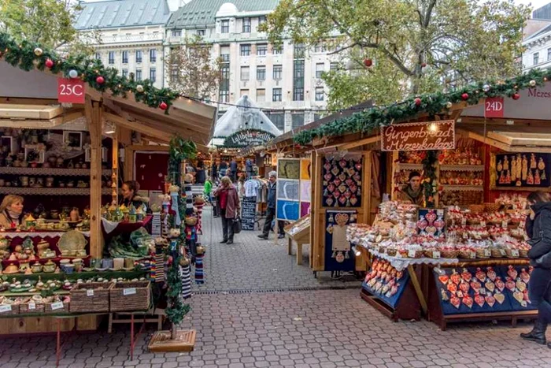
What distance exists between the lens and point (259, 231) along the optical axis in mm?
13336

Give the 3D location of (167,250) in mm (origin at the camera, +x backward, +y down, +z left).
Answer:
(-4547, 716, 1172)

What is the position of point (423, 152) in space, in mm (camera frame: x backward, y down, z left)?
(-6629, -497, -2330)

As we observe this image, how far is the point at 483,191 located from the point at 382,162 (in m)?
1.70

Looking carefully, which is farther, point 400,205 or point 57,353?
point 400,205

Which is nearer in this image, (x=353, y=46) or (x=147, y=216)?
(x=147, y=216)

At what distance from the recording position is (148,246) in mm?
5973

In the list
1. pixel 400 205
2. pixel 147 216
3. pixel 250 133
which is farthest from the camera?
pixel 250 133

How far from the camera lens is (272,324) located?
5145mm

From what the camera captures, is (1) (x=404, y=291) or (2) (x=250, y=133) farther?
(2) (x=250, y=133)

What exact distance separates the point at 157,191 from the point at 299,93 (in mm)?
42517

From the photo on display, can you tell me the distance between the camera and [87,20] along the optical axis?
2589 inches

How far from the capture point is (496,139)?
5.31m

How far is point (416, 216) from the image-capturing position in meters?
5.48

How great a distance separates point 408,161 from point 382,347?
323 centimetres

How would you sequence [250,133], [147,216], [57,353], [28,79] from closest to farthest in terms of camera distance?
[57,353], [28,79], [147,216], [250,133]

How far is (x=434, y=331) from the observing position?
4969 millimetres

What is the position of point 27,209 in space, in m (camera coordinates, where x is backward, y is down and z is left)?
(-6.41, 0.38, 3.79)

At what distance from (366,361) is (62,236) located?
3.79m

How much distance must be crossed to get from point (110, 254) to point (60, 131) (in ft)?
7.13

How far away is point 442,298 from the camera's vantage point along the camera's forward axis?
499 cm

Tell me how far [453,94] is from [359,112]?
1.32 meters

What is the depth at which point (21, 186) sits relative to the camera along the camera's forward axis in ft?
20.1
